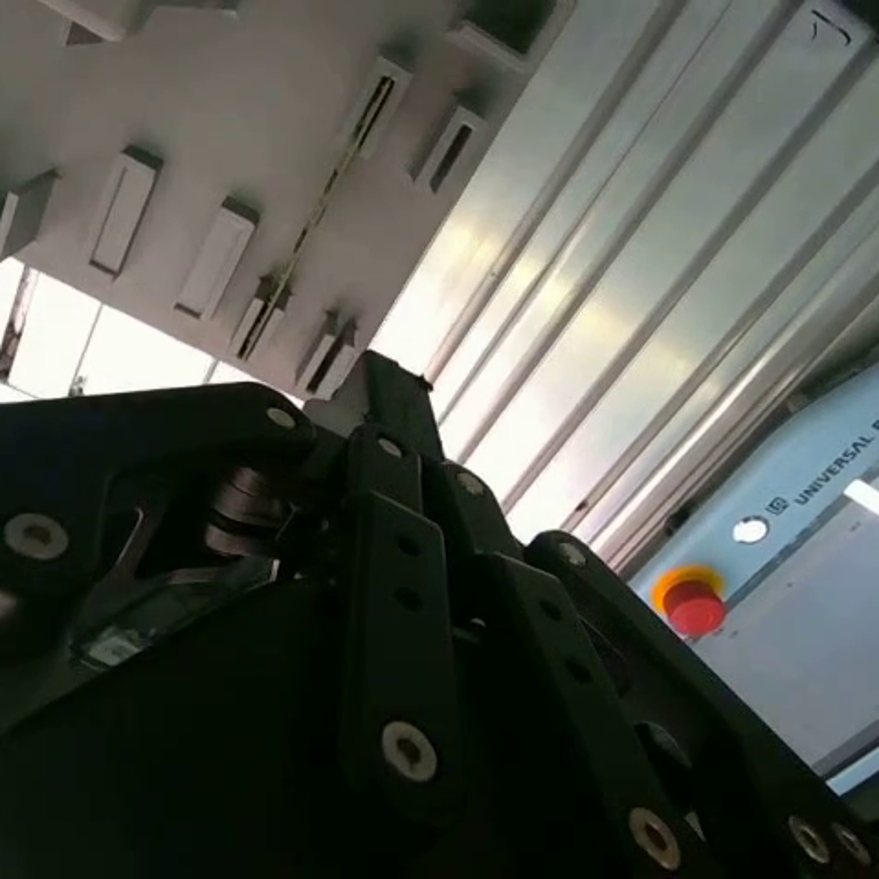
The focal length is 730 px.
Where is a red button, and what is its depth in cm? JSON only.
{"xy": [692, 604], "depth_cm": 37.4}
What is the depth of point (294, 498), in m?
0.12
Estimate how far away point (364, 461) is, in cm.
11.5
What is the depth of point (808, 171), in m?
0.31
